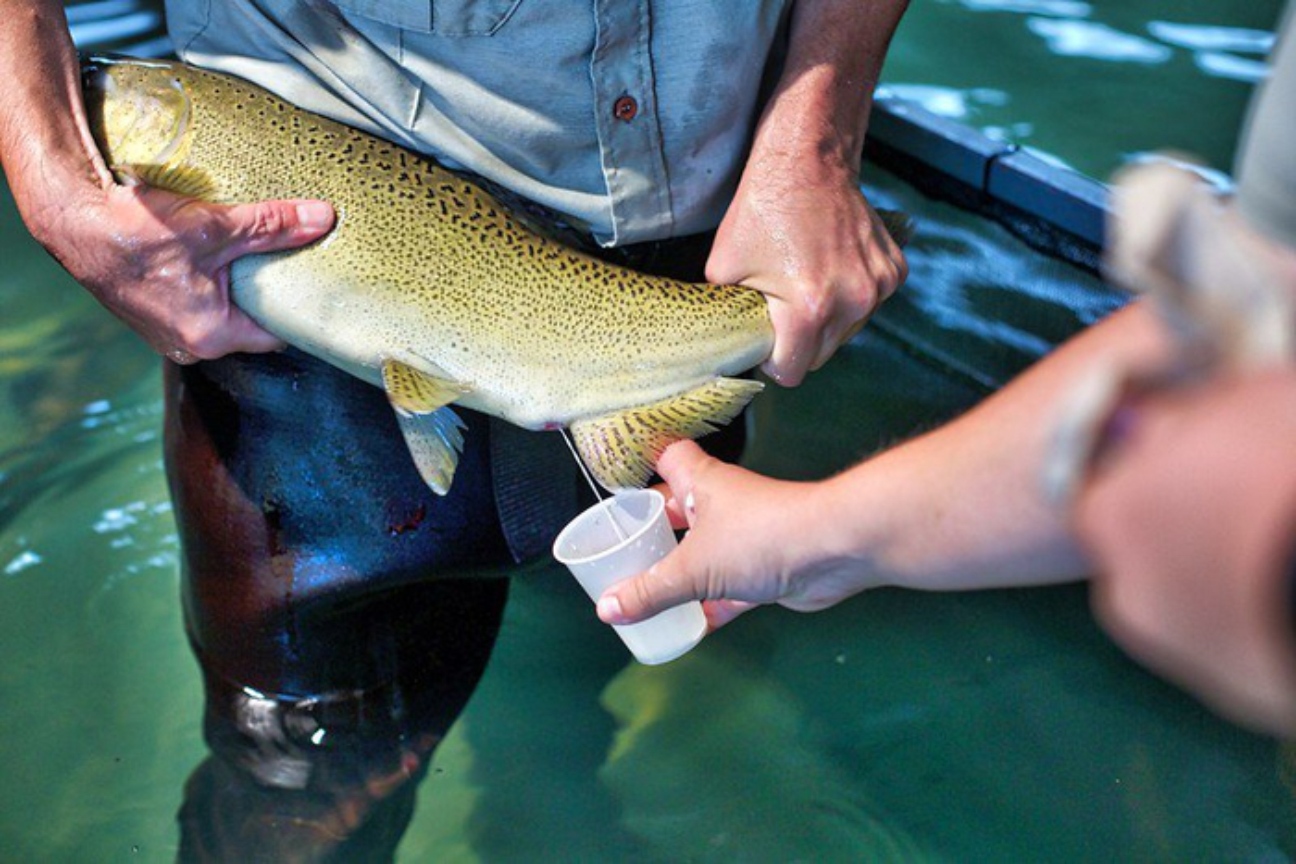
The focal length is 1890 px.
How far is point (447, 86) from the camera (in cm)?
116.0
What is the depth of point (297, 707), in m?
1.262
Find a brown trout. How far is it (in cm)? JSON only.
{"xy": [436, 280], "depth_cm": 116.1}
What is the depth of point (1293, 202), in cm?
72.6
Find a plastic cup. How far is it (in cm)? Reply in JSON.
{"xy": [626, 559], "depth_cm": 106.9}
